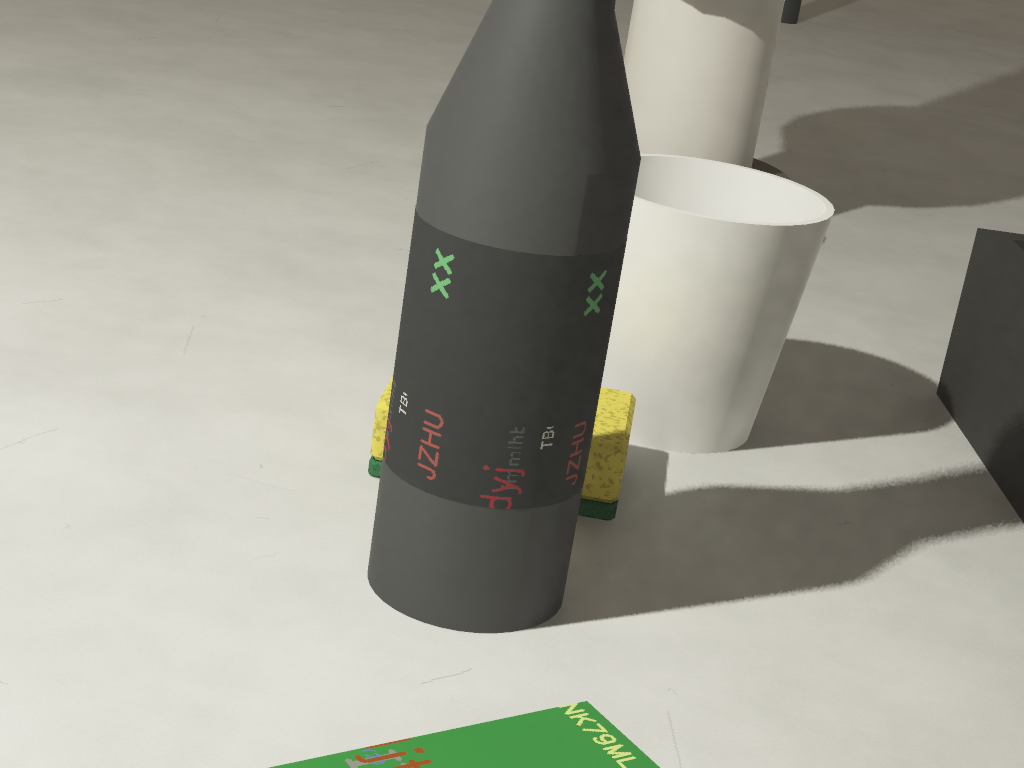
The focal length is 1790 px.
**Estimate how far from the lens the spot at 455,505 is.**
Roughly 50.2 cm

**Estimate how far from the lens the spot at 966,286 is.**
Roughly 75.1 cm

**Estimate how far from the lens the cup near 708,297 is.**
Roughly 63.6 cm

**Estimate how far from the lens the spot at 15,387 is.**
Roughly 63.2 cm

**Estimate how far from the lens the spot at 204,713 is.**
Roughly 45.6 cm

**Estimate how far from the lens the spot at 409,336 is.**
Roughly 50.0 cm

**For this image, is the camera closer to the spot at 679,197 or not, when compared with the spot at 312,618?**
No

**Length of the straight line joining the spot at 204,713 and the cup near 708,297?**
Roughly 26.0 cm

